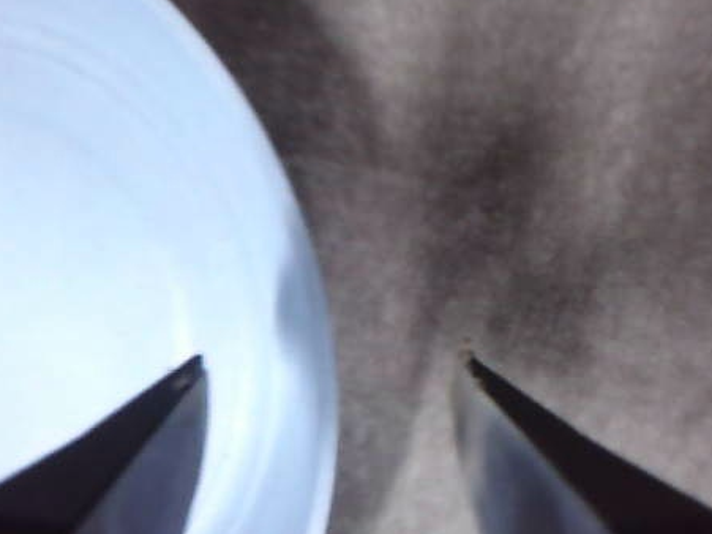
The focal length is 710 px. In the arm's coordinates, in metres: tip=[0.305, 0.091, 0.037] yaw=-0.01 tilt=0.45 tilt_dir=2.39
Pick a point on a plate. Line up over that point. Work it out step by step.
Plate: pixel (57, 207)
Going straight down, the gripper lands at: (377, 370)
Error right in the picture ≈ -0.073 m
Error up in the picture ≈ 0.032 m
Picture right, in the arm's axes = (cos(yaw), sin(yaw)) = (cos(-0.01), sin(-0.01)) = (1.000, -0.010)
Picture up, in the arm's axes = (-sin(yaw), cos(yaw)) = (0.010, 1.000)
Move = error right · picture right + error up · picture up = -0.073 · (1.000, -0.010) + 0.032 · (0.010, 1.000) = (-0.073, 0.033) m
New position = tip + move = (0.305, 0.091) + (-0.073, 0.033) = (0.232, 0.124) m
Length of the move = √((-0.073)² + 0.033²) = 0.080 m
Lined up before the move (within 0.02 m)? 0.080 ≥ 0.02, so no
